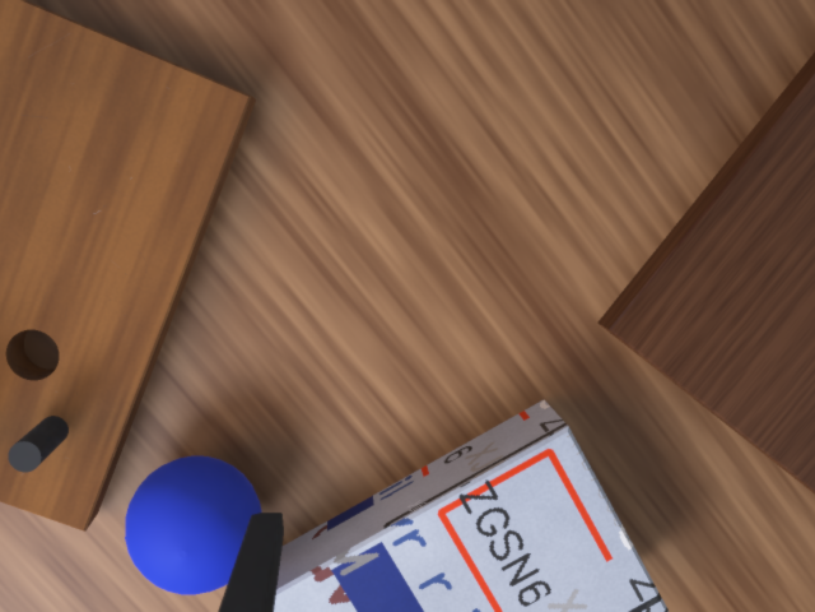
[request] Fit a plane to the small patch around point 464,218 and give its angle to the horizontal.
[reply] 0°
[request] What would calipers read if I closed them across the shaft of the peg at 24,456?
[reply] 7 millimetres
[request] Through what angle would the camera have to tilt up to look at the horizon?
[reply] 80°
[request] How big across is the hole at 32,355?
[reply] 12 millimetres
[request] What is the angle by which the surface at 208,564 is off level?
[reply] 23°
